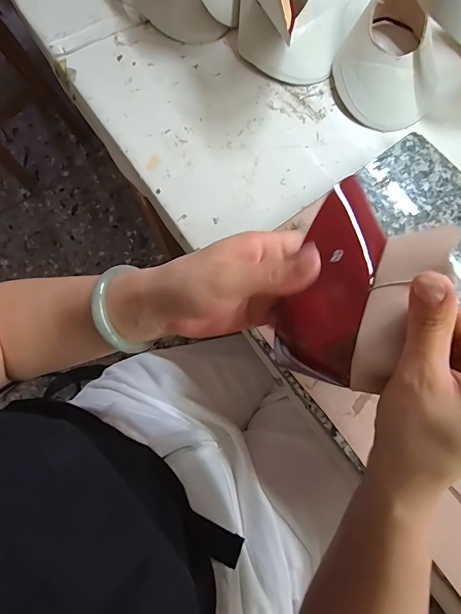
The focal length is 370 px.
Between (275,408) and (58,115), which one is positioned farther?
(58,115)

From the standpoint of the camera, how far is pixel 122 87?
448 mm

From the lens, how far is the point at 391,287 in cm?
20.3

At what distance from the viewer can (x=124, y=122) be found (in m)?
0.44

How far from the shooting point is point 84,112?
0.47m

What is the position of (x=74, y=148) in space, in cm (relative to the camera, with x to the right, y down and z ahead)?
(-53.8, -55.6, 130.1)

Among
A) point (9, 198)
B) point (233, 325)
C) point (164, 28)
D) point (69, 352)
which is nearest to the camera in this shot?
point (233, 325)

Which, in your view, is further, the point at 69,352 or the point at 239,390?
the point at 239,390

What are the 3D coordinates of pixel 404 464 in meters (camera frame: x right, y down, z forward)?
(0.090, 0.081, 0.192)

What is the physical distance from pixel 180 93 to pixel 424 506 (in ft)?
1.54

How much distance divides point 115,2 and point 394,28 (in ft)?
1.21

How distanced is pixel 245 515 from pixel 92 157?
121.2 cm

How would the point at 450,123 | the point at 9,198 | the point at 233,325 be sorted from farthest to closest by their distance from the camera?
1. the point at 9,198
2. the point at 450,123
3. the point at 233,325

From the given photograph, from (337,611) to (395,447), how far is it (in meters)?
0.13

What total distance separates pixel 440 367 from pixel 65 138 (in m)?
1.46

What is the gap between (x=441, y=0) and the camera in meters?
0.36

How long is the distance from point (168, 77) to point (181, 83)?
0.062ft

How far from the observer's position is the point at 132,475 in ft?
1.09

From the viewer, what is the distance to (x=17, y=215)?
1217 mm

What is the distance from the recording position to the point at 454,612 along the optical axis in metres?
0.31

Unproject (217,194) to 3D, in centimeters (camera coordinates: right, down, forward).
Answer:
(-1.4, -12.6, 40.8)

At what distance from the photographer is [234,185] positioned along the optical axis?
1.341ft

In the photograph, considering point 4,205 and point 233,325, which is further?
point 4,205
